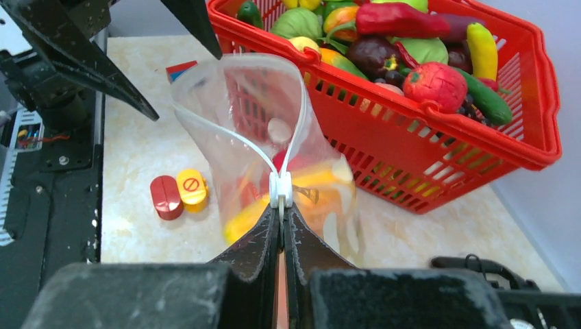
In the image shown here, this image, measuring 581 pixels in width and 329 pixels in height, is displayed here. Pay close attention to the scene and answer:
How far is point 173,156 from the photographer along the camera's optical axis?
514 mm

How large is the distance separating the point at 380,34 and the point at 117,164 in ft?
1.531

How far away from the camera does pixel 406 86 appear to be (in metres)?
0.349

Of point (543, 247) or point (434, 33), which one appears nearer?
point (434, 33)

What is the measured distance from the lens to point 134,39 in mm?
659

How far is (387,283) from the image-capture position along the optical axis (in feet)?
0.108

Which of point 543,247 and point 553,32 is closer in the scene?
point 553,32

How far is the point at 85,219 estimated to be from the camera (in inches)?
16.90

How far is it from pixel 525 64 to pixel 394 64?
0.685ft

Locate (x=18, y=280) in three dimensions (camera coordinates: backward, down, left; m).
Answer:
(-0.371, 0.144, 0.344)

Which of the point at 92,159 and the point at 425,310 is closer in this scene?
the point at 425,310

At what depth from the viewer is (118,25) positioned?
2.194 ft

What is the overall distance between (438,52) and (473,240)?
0.330 metres

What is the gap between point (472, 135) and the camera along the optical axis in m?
0.324

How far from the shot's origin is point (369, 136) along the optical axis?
0.408 m

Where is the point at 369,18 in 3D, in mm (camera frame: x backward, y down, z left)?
(-427, -215, -114)

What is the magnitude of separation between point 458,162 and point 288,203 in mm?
331

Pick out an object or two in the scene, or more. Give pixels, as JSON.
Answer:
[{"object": "zip-top bag", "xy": [240, 116]}]
